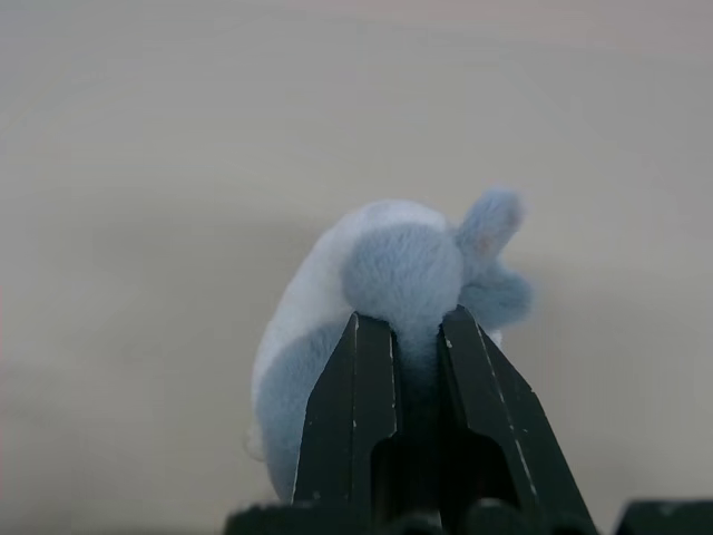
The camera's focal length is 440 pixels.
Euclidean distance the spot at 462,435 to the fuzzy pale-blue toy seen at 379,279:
1.3in.
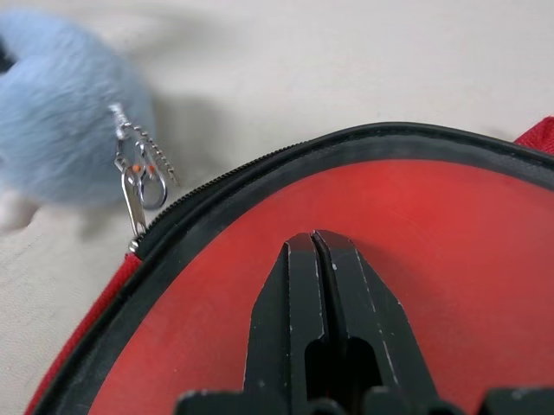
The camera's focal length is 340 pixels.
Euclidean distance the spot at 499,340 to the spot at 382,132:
3.0in.
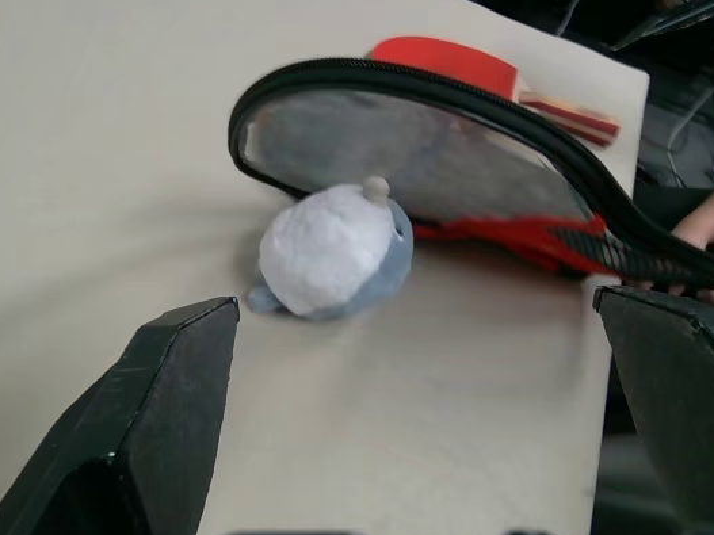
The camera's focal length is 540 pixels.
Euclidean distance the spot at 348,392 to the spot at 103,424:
7.5in.
